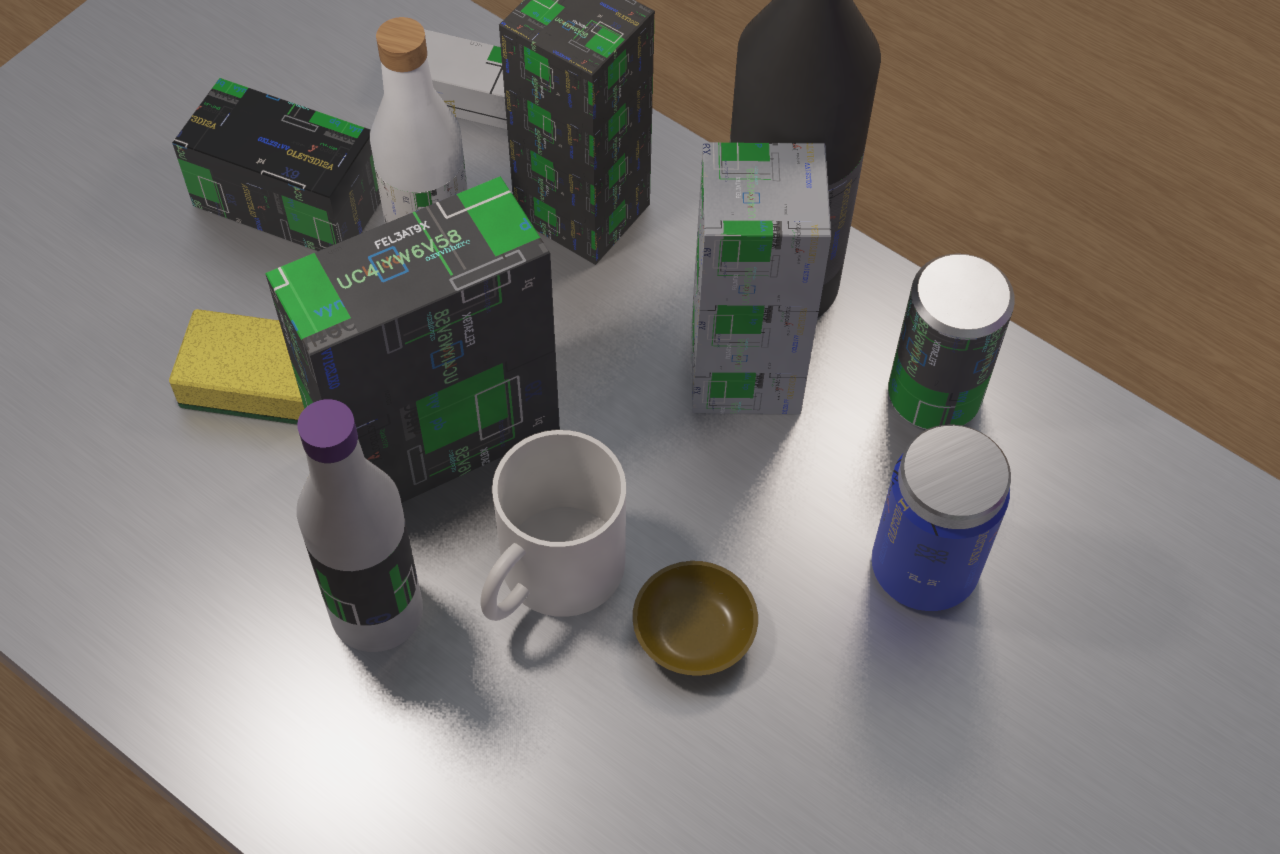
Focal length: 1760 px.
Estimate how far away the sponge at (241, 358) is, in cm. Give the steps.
Actual size ≈ 6.9 cm
Endpoints: (233, 415), (247, 316)
Apparent size = √((247 - 233)² + (415 - 316)²) = 100 px
Depth = focal length · actual size / apparent size = 1760 · 6.9 / 100 = 121.4 cm
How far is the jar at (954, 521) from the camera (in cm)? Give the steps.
Actual size ≈ 6.8 cm
Endpoints: (885, 502), (996, 533)
Apparent size = √((996 - 885)² + (533 - 502)²) = 115 px
Depth = focal length · actual size / apparent size = 1760 · 6.8 / 115 = 104.1 cm
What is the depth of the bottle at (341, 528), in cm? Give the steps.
Actual size ≈ 5.8 cm
Endpoints: (304, 540), (402, 509)
Apparent size = √((402 - 304)² + (540 - 509)²) = 103 px
Depth = focal length · actual size / apparent size = 1760 · 5.8 / 103 = 99.1 cm
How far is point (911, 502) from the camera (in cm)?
104.7
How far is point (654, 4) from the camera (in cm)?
267.1
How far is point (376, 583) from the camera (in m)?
1.04
